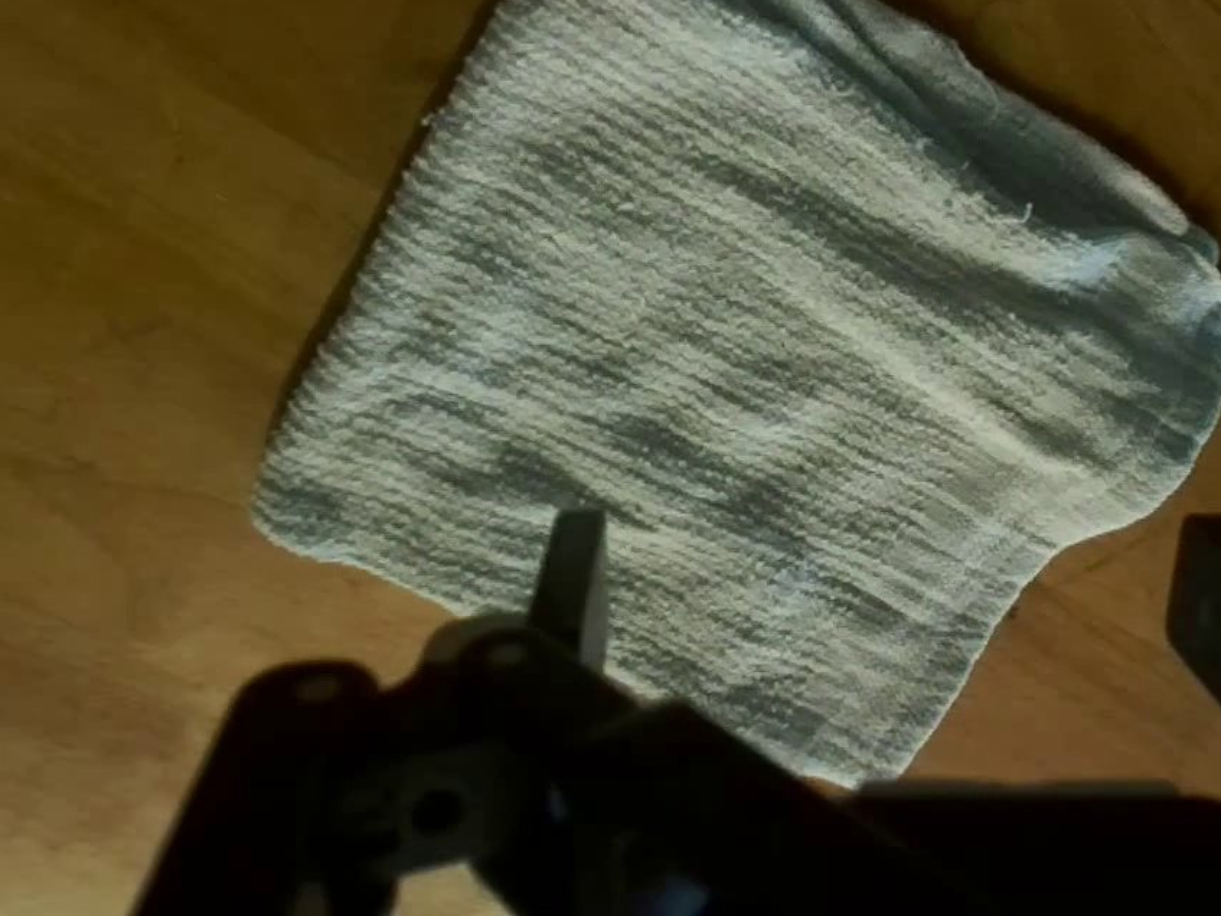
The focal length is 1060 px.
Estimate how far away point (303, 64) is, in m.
0.248
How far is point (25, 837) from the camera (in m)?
0.321
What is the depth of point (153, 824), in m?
0.325
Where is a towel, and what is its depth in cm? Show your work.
Position in the image: (782, 307)
Endpoints: (412, 160), (1067, 546)
Apparent span = √((1067 − 412)² + (546 − 160)²) = 760 px
True span ≈ 21.2 cm
Distance from the camera = focal length × true span / apparent span = 1060 × 21.2 / 760 = 29.6 cm
